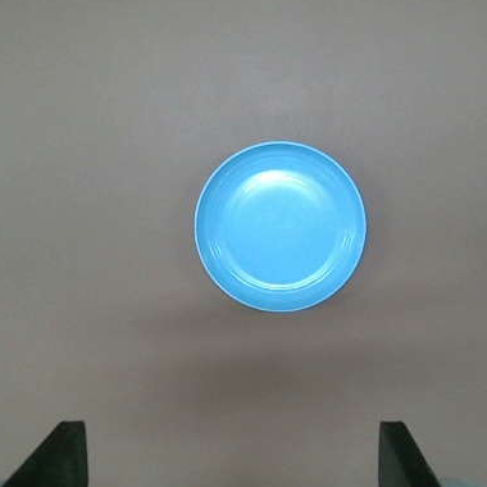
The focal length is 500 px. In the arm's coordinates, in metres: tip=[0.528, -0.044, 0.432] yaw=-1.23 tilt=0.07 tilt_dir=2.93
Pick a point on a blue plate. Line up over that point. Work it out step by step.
Blue plate: at (280, 226)
Spot straight below the gripper: (270, 242)
Error right in the picture: about 0.011 m
Error up in the picture: about 0.019 m
Picture right, in the arm's axes = (cos(yaw), sin(yaw)) = (cos(-1.23), sin(-1.23)) = (0.334, -0.942)
Picture up, in the arm's axes = (-sin(yaw), cos(yaw)) = (0.942, 0.334)
Move = error right * picture right + error up * picture up = 0.011 * (0.334, -0.942) + 0.019 * (0.942, 0.334) = (0.022, -0.004) m
Goal = tip + move = (0.528, -0.044) + (0.022, -0.004) = (0.550, -0.048) m
Distance to move = sqrt(0.022^2 + (-0.004)^2) = 0.022 m
Lined up already (within 0.02 m)? 0.022 >= 0.02, so no
